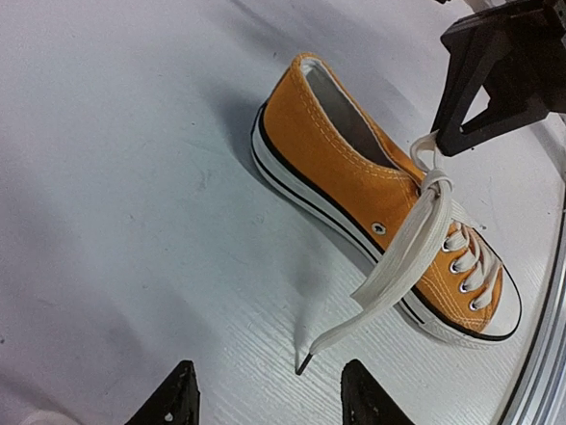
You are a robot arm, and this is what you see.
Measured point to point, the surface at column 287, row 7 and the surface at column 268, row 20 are 3.6 centimeters apart.
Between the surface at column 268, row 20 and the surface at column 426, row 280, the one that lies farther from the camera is the surface at column 268, row 20.
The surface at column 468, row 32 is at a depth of 15.9 centimeters.
